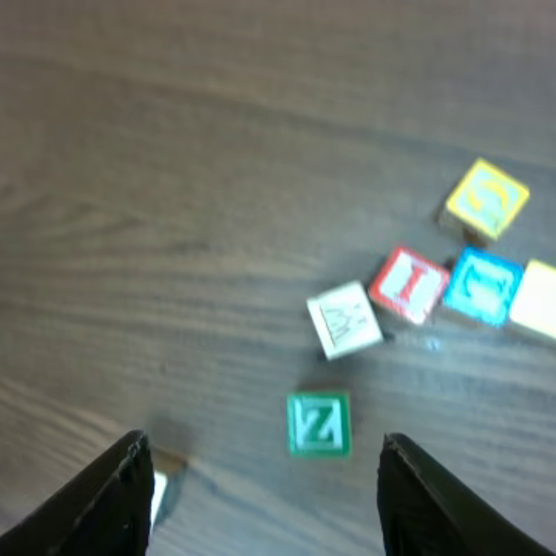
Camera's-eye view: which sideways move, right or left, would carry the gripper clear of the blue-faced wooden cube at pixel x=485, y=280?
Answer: left
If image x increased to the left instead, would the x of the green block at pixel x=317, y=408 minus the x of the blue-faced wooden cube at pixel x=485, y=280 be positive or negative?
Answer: positive
